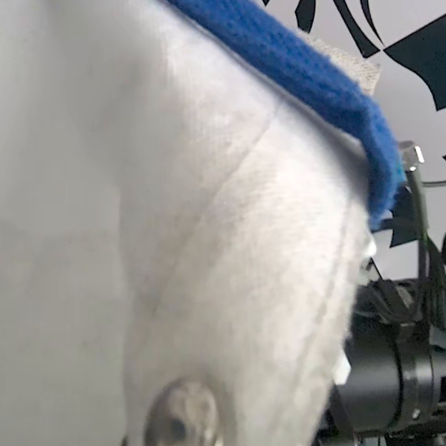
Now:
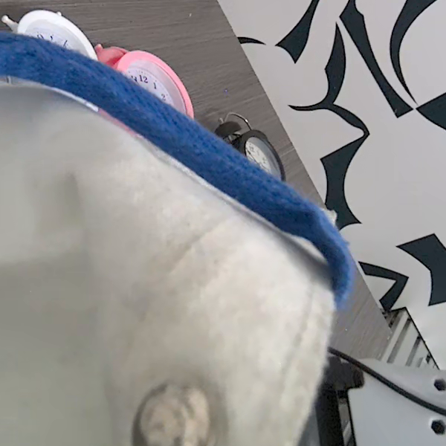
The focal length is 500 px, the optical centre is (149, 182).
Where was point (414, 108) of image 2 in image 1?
[381, 50]
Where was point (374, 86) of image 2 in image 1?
[342, 28]
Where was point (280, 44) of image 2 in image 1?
out of view
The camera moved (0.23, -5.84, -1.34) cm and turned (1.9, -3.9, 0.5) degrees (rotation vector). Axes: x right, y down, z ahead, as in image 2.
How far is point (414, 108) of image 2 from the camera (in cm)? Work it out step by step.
Same point in image 1: (381, 50)
Lens distortion: small, but non-square pixels can throw off triangulation
Depth ≈ 70.5 cm
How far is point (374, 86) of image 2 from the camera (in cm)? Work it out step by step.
Same point in image 1: (342, 28)
Lens distortion: small, but non-square pixels can throw off triangulation
Depth ≈ 73.3 cm
